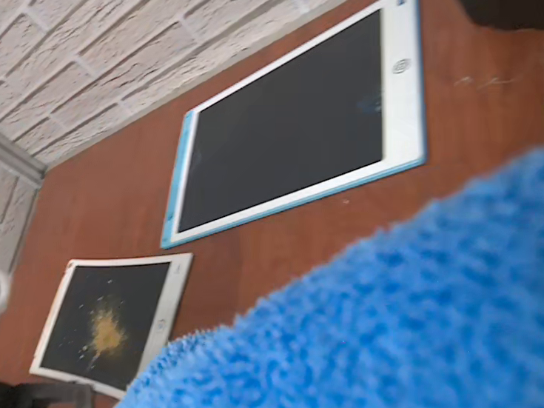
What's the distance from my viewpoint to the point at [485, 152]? 38.8 cm
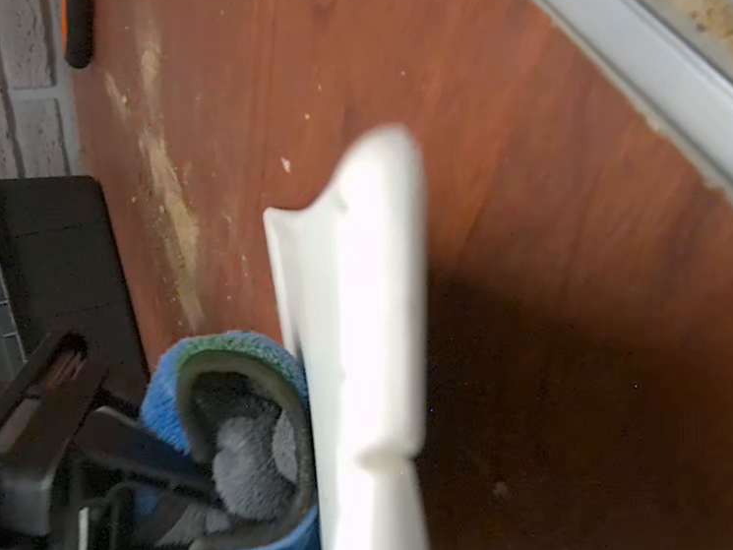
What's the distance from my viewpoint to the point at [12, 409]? 21.7 cm
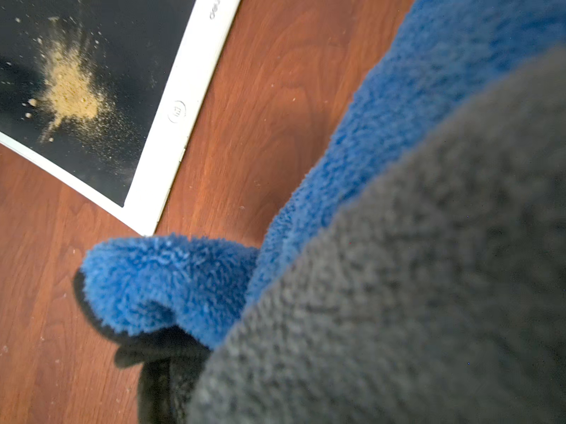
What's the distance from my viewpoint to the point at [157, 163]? 14.7 cm
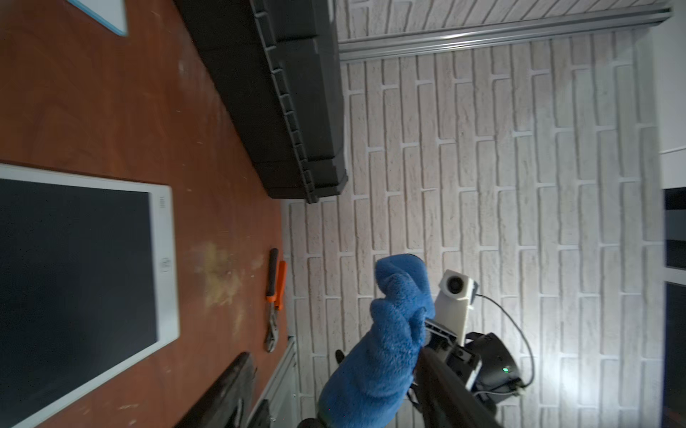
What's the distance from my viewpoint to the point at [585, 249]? 60.4 cm
